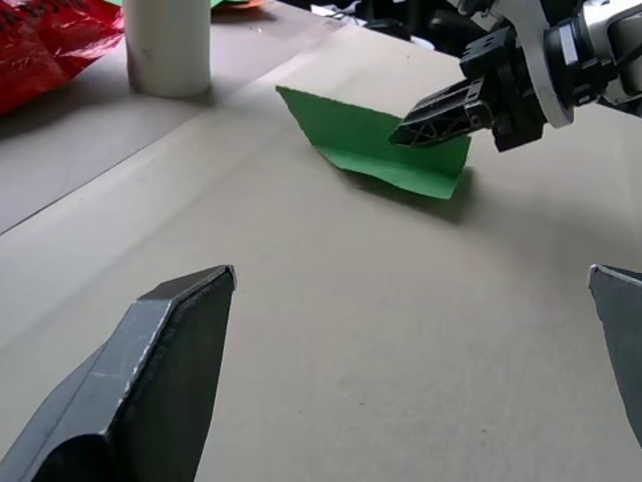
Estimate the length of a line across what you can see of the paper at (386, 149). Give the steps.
True size ≈ 12.1 cm
Edges: (299, 123), (461, 171)
Size in the image = √((461 − 299)² + (171 − 123)²) = 169 px
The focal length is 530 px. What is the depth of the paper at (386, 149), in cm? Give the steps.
Depth = focal length × true size ÷ size in the image = 530 × 12.1 ÷ 169 = 37.9 cm
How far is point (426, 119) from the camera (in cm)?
33.6
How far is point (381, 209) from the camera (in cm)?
34.5
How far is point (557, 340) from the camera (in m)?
0.278
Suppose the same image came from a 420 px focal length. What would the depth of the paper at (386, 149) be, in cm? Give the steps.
Depth = focal length × true size ÷ size in the image = 420 × 12.1 ÷ 169 = 30.1 cm
